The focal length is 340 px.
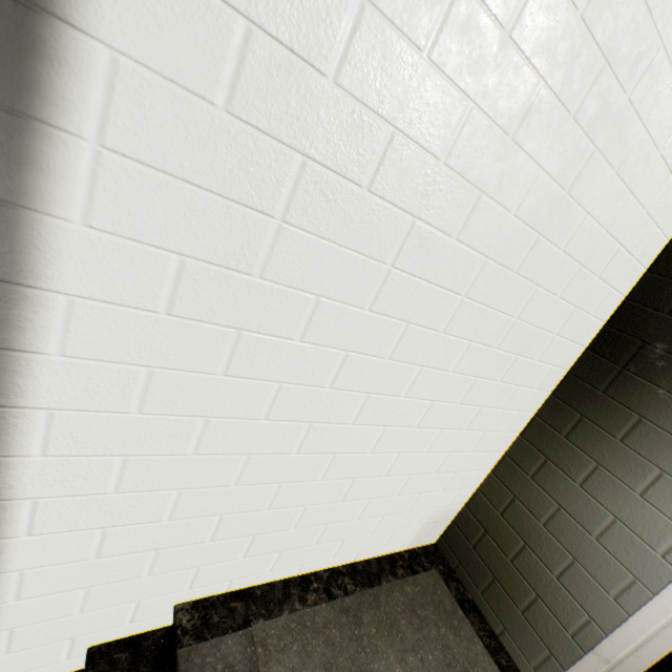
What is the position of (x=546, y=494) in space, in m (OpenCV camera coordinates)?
(1.26, 0.95, 2.01)

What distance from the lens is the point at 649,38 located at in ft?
3.56

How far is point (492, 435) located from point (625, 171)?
1.46 m

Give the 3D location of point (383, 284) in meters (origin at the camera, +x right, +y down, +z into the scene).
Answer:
(0.16, -0.17, 1.13)

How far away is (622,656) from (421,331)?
1.95 m

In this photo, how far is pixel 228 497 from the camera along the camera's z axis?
1.33m

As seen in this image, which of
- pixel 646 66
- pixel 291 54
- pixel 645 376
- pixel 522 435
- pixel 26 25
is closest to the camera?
pixel 26 25

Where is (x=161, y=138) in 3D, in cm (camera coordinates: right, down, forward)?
(-36, -41, 70)

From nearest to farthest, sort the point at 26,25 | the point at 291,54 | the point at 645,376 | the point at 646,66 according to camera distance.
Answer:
the point at 26,25 → the point at 291,54 → the point at 646,66 → the point at 645,376

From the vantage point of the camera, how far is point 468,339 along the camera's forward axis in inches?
58.2

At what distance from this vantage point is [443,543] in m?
2.49

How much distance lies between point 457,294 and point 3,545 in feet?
5.59

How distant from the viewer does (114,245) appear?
758 millimetres

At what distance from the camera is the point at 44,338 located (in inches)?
31.2

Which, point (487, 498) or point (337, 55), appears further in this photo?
point (487, 498)

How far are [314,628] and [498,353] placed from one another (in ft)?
5.42

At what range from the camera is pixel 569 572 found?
185cm

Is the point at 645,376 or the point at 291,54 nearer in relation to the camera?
the point at 291,54

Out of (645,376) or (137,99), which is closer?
(137,99)

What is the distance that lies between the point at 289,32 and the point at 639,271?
2078 mm

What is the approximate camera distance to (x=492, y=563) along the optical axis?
7.17 feet

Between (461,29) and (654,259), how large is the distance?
1737mm

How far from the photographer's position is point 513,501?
84.7 inches
